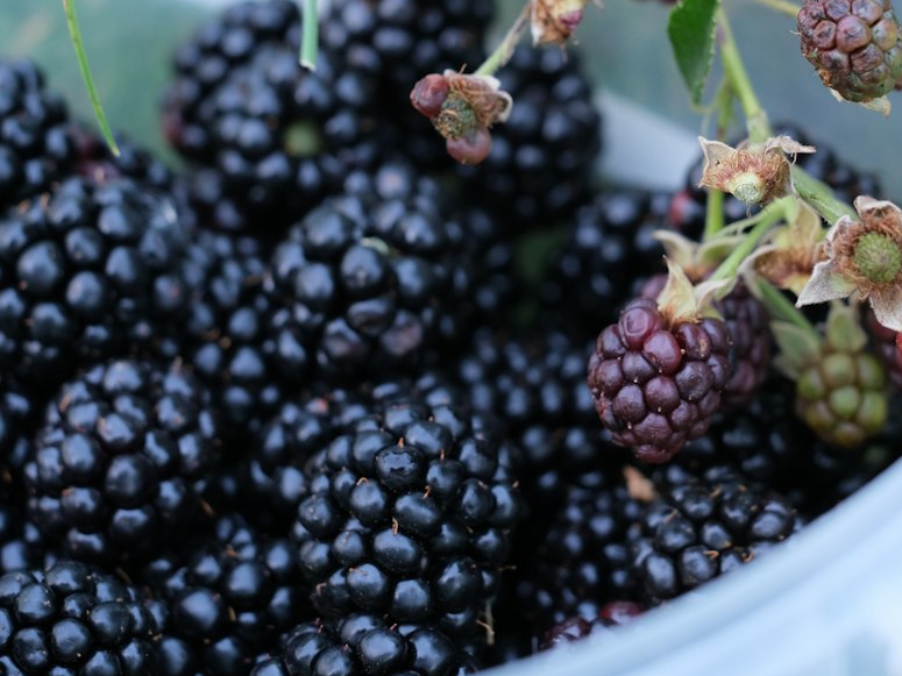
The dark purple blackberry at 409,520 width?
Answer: 2.2 cm
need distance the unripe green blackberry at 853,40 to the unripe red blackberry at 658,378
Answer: 4.1 cm
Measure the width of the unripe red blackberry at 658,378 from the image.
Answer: 1.4 cm
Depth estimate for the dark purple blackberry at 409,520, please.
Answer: 25.5 cm
